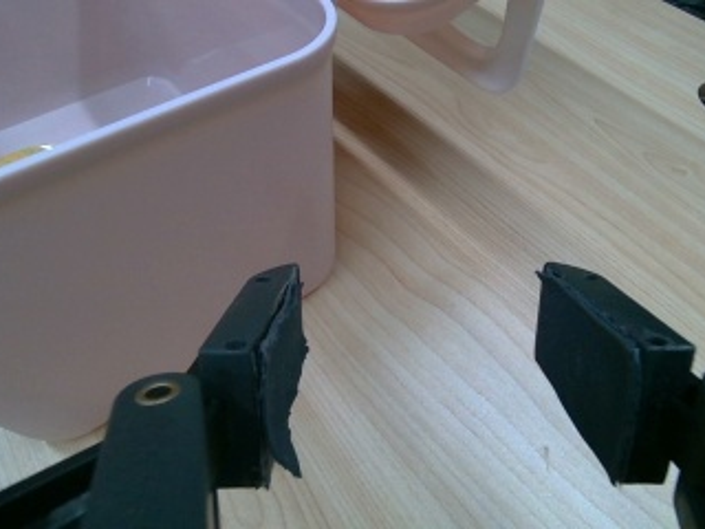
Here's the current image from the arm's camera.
The box wall at (115, 252) and the surface at (76, 93) are nine inches apart.
Measured from the camera, the surface at (186, 192) is six inches away.
The box wall at (115, 252) lies at roughly six inches from the camera.
Between the surface at (602, 490) and the surface at (186, 192), the distance is seven inches.
The range from the camera to the surface at (161, 232) is six inches.
Depth-wise, of the surface at (27, 393) and the surface at (690, 42), the nearer is the surface at (27, 393).
